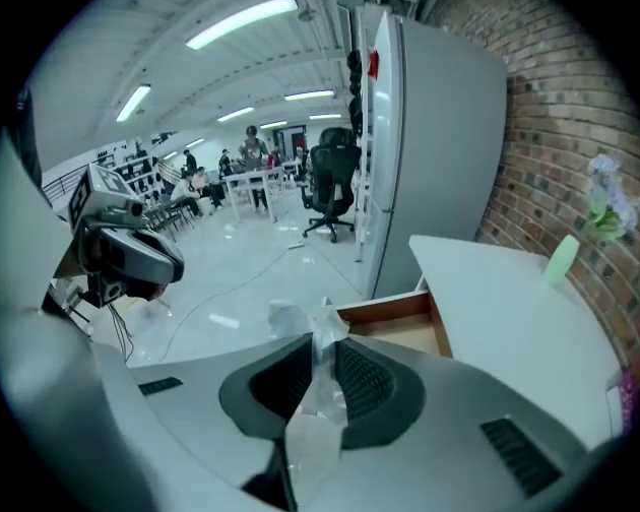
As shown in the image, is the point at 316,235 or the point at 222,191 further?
the point at 222,191

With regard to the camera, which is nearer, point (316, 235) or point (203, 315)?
point (203, 315)

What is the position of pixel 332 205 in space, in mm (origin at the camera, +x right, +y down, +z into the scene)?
(136, -544, 1606)

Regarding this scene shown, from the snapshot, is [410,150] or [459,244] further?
[410,150]

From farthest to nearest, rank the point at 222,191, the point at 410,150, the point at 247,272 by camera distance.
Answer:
the point at 222,191, the point at 247,272, the point at 410,150

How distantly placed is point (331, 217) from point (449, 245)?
1760mm

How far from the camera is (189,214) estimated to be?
113.29 inches

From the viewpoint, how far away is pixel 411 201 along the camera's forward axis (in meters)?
0.596

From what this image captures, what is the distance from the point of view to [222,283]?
1.356m

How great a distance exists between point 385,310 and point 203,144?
5578 mm

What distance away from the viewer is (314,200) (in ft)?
5.281

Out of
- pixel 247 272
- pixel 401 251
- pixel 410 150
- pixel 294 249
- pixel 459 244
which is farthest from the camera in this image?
pixel 294 249

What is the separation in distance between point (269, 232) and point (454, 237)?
6.833 ft

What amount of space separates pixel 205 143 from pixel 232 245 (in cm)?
386.4

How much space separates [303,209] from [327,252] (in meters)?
1.439

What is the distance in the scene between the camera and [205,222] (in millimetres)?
2730

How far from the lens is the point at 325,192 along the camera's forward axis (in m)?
1.564

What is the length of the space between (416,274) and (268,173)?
216.0 cm

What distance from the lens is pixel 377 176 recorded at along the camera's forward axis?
750 millimetres

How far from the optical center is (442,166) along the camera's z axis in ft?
1.564

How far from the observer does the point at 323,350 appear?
9.7cm

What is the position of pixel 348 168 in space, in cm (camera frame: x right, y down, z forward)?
(29.2, -90.0, 142.8)

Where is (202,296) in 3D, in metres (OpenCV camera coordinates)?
(-1.112, 0.377, 1.232)
